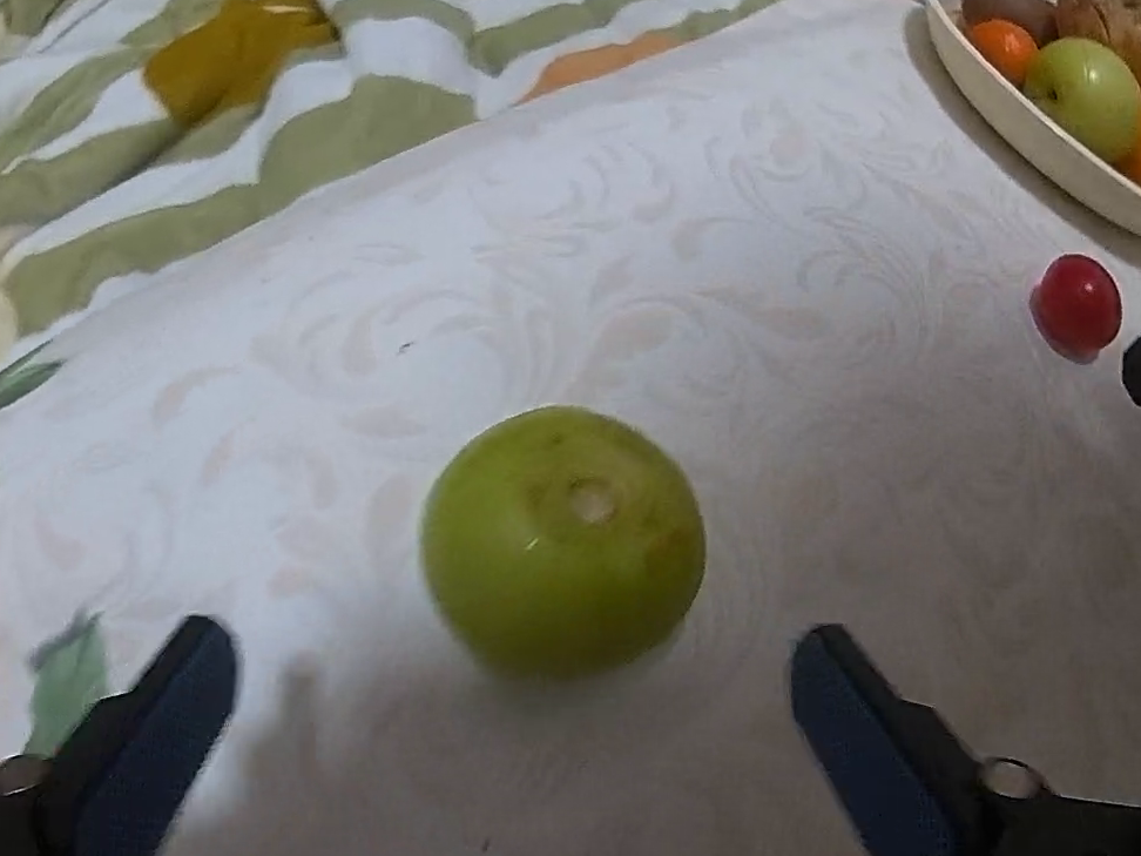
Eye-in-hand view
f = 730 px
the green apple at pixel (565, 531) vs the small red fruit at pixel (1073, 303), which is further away The small red fruit.
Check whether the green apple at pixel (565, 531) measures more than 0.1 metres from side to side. No.
